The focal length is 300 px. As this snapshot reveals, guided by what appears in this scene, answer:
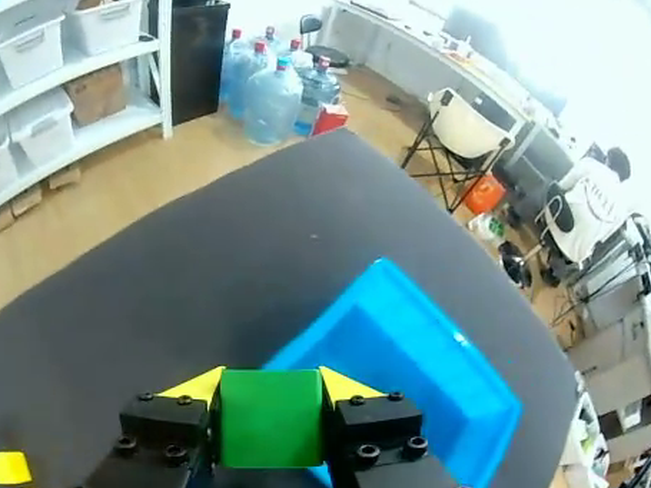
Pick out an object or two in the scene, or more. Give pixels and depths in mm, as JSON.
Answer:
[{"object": "green cube", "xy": [269, 417], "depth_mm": 80}]

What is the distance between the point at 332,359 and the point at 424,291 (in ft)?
0.506

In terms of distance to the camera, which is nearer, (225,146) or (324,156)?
(324,156)

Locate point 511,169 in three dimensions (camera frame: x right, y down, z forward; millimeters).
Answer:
(1456, -585, 1975)

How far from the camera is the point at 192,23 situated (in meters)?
1.001

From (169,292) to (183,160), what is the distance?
126.0cm

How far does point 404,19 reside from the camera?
1.851 m

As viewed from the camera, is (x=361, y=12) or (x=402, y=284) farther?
(x=361, y=12)

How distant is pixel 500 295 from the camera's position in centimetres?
40.5

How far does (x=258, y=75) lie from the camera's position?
1267 millimetres

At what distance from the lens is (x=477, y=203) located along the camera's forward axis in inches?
70.18

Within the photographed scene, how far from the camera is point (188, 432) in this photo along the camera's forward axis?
0.197 feet

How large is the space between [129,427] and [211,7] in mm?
1544

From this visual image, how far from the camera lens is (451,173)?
184.5 centimetres

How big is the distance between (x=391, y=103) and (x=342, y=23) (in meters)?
0.881

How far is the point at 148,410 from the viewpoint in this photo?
0.062m

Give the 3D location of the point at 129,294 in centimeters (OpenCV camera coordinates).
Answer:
(-18.6, 4.7, 24.3)

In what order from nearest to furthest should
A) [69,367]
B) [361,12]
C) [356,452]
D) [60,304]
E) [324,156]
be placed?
1. [356,452]
2. [69,367]
3. [60,304]
4. [324,156]
5. [361,12]
